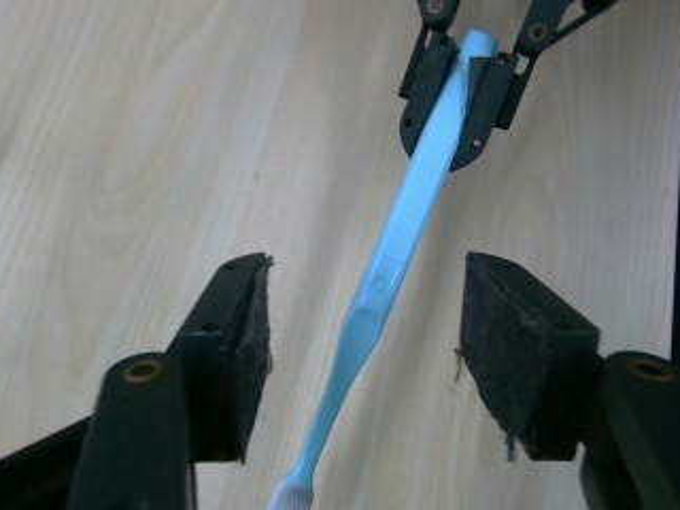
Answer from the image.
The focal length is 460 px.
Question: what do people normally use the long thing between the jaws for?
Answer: brushing teeth

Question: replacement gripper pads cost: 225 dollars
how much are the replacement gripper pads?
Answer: 225 dollars

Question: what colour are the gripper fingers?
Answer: they're black.

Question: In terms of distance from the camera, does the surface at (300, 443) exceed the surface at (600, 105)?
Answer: no

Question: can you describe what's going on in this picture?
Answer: a light blue toothbrush is held at its handle end by a black gripper at the top of the view. another pair of dark gripper jaws is open on either side of it in the foreground. behind it all is a pale surface with a wood grain look.

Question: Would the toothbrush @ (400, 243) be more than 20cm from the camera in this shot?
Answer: no

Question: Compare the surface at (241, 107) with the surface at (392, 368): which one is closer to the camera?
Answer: Closer: the surface at (392, 368)

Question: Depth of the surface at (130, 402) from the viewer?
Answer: Roughly 6.2cm.

